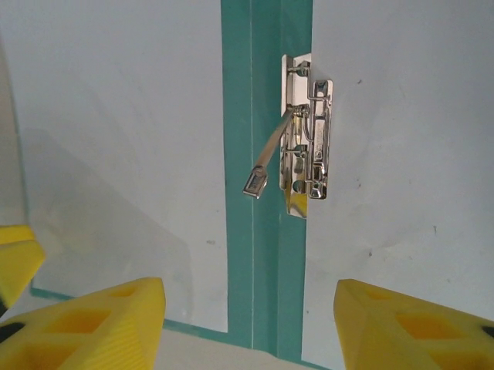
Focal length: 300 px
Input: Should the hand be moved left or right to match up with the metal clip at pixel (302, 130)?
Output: That's right.
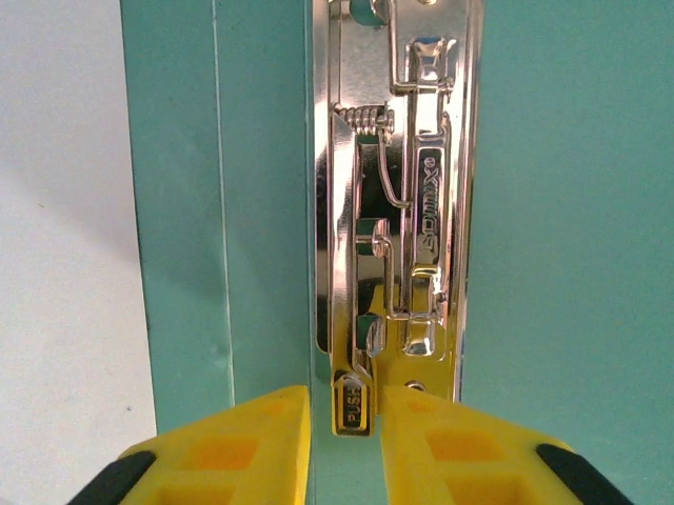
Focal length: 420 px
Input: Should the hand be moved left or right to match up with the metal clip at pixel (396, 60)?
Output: That's right.
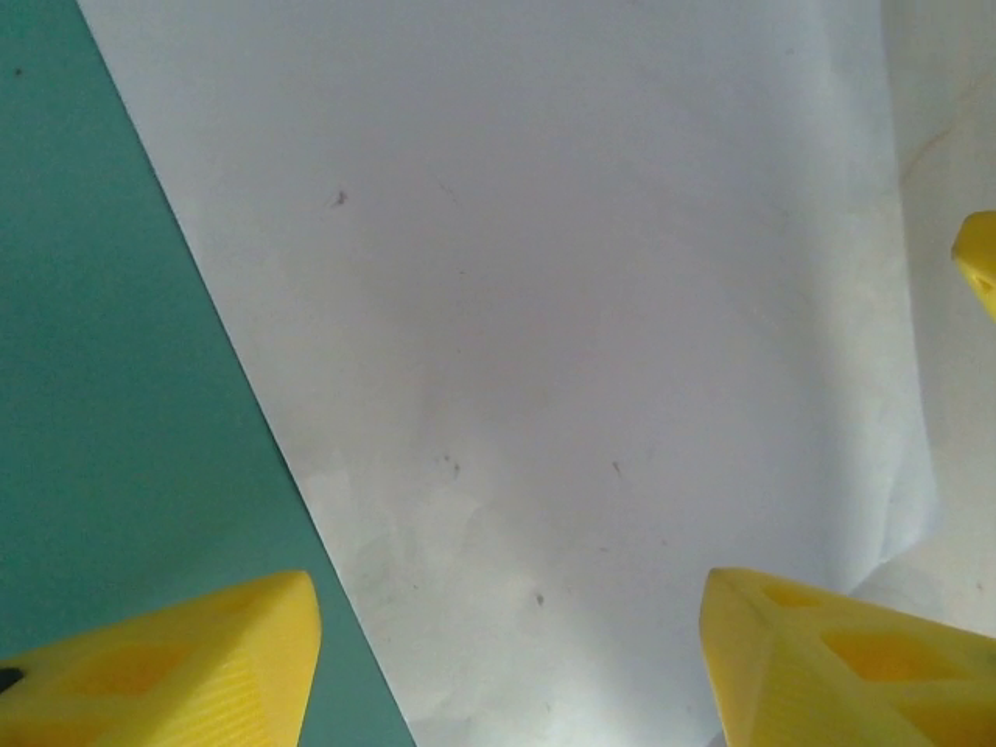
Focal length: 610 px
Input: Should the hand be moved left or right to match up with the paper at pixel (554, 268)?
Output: That's right.
